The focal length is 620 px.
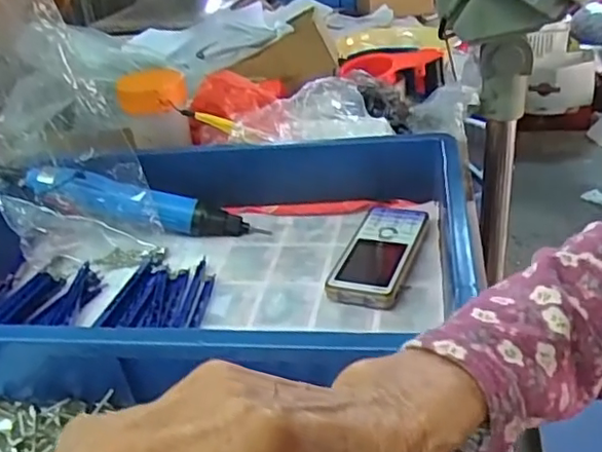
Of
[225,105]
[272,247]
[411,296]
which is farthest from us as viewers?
[225,105]

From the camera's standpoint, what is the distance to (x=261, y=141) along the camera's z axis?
0.627 meters

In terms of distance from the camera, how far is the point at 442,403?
220mm

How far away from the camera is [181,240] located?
59.9 cm

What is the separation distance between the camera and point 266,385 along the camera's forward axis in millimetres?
197

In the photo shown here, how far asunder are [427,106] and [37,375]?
22.16 inches

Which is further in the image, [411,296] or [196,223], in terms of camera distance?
[196,223]

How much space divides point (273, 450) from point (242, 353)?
193mm

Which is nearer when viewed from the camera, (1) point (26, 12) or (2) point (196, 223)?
(2) point (196, 223)

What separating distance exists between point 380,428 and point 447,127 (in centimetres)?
63.7

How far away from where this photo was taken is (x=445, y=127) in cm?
78.9

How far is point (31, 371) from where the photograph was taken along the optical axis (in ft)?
1.476

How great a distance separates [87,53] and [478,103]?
535mm

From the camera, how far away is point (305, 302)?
49.8cm

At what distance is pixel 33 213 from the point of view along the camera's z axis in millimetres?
586

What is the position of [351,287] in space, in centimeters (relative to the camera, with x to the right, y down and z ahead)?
(3.9, 4.7, 47.9)

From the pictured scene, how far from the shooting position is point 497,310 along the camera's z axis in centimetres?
26.6

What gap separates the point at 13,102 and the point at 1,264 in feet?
1.221

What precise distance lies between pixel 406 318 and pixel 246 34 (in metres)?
0.598

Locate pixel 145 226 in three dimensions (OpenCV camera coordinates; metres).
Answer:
(-0.148, 0.000, 0.592)

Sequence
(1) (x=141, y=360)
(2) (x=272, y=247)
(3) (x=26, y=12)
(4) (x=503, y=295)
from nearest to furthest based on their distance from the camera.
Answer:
(4) (x=503, y=295), (1) (x=141, y=360), (2) (x=272, y=247), (3) (x=26, y=12)

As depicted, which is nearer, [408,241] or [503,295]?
[503,295]

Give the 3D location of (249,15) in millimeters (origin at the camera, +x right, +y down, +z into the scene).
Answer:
(-80, -324, 960)
